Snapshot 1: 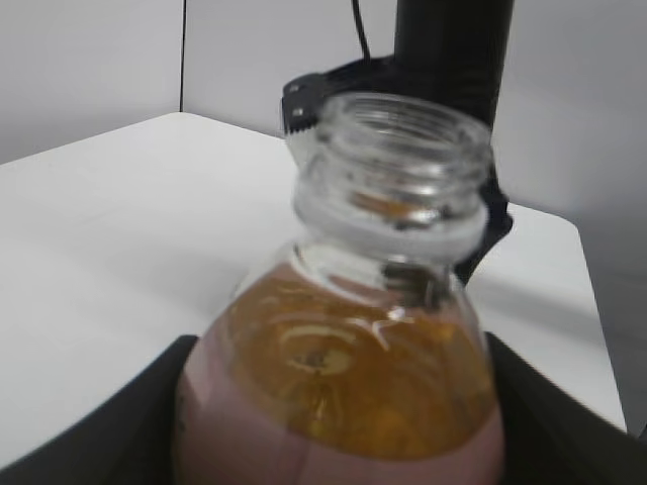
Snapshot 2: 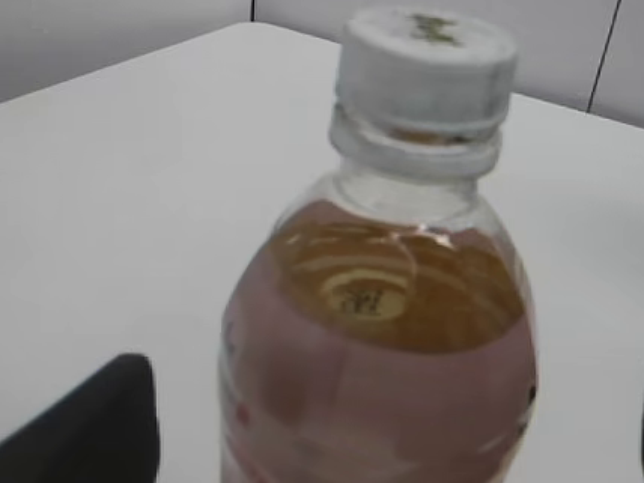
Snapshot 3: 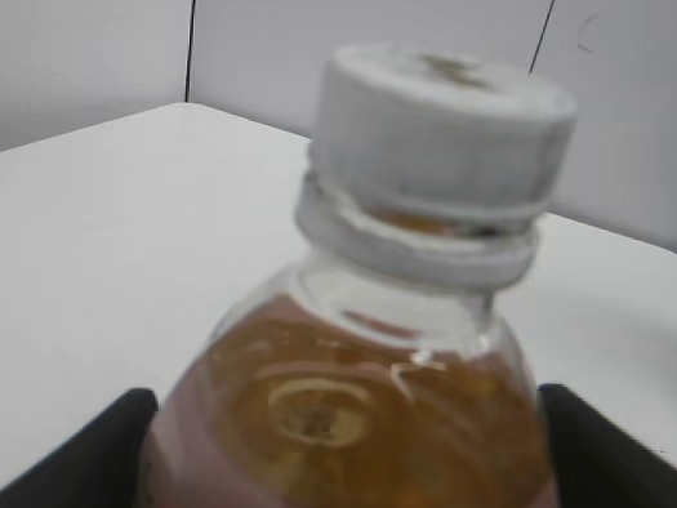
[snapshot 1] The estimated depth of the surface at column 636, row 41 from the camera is 0.507 m.
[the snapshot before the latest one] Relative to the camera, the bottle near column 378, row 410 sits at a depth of 0.111 m.
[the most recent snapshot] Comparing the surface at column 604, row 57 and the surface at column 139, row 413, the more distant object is the surface at column 604, row 57.
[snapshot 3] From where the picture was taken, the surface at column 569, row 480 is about 0.101 m away.
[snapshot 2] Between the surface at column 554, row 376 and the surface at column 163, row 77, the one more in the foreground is the surface at column 554, row 376.
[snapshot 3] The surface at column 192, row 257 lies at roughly 0.412 m from the camera.
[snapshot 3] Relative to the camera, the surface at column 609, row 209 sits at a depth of 0.597 m.
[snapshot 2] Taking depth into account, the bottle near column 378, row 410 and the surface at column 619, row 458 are 0.237 m apart.
